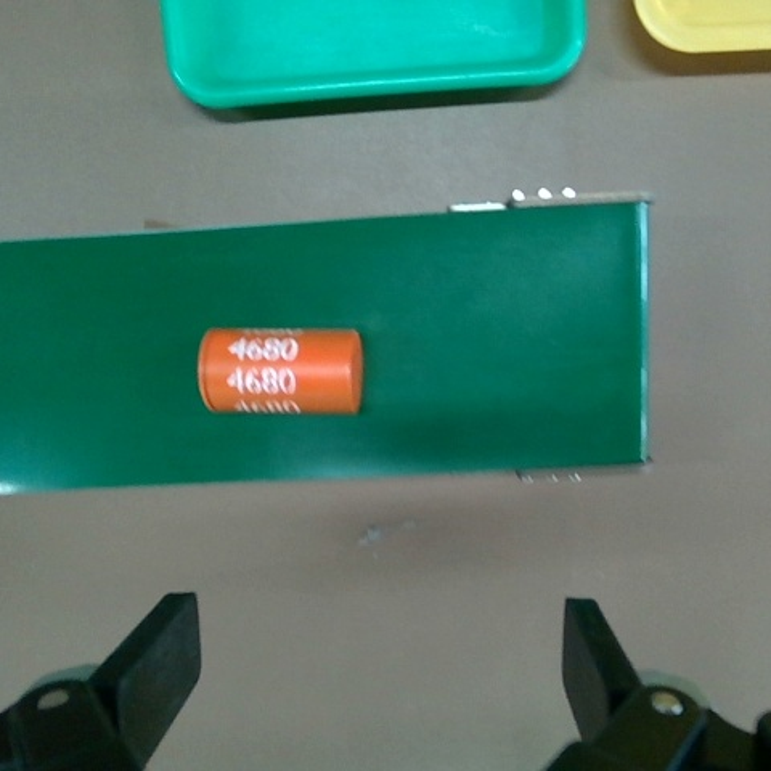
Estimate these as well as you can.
Input: Should a stitched panorama frame go on the right or left edge to reveal more space on the side of the gripper opposite the orange cylinder located at (254, 370)?
Output: Right.
Input: Would the orange cylinder located at (254, 370) sit on the right once the photo is rotated through 180 degrees?
Output: Yes.
